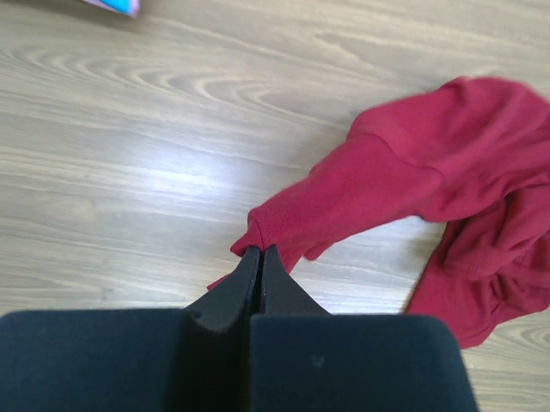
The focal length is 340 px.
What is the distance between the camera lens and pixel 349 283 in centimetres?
35.5

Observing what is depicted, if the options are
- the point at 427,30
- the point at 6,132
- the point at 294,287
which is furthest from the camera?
the point at 427,30

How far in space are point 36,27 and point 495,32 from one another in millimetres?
479

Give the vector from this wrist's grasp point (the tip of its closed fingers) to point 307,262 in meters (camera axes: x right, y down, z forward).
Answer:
(0.037, 0.037, 0.199)

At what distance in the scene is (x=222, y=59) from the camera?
33.7cm

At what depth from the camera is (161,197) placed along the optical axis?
329 mm

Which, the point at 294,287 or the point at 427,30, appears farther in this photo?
the point at 427,30

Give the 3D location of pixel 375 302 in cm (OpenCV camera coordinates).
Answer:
(10.5, 9.8, 35.9)

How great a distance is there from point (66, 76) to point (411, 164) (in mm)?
346

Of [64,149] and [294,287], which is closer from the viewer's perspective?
[294,287]

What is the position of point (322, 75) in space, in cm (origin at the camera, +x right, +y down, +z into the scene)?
(4.7, -14.2, 35.1)

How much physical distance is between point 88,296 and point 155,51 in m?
0.247

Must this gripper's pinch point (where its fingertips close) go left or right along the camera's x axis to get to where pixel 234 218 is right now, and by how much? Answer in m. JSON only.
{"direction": "left", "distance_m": 0.038}

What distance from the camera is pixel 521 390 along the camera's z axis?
0.383 m

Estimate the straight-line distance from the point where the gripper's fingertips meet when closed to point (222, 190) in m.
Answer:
0.197

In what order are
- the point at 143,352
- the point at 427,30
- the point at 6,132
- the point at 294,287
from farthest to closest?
1. the point at 427,30
2. the point at 6,132
3. the point at 294,287
4. the point at 143,352

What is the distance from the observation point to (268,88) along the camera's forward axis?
0.343 metres

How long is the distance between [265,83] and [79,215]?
0.734 feet

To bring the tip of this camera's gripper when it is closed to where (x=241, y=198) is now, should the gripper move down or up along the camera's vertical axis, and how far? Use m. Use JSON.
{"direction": "up", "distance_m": 0.029}

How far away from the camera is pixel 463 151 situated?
13.02 inches

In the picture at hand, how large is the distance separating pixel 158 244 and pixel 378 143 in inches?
9.37

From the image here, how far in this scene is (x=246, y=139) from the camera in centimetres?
34.0

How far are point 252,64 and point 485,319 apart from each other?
1.187 ft

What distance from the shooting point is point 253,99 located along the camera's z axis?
1.120 ft

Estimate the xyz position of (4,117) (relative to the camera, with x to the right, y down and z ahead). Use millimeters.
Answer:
(-254, -88, 310)

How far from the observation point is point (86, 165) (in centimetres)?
32.0
